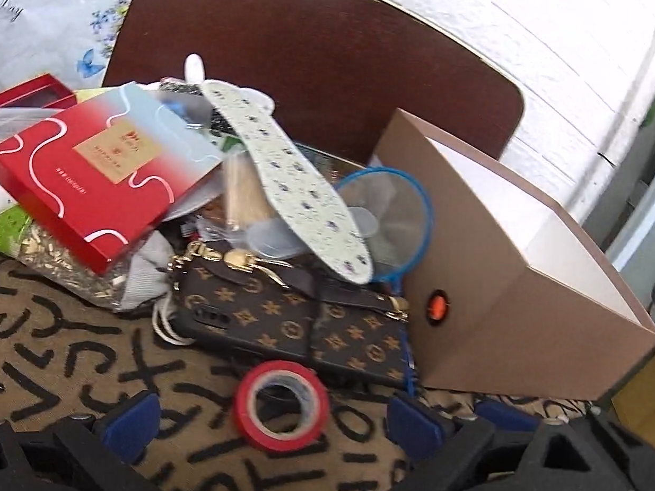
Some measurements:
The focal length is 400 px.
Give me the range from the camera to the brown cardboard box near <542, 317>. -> 211 millimetres
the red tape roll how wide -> 47 millimetres
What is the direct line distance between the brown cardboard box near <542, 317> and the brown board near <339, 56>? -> 339 millimetres
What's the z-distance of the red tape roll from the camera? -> 194 millimetres
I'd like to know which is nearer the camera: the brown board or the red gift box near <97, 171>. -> the red gift box
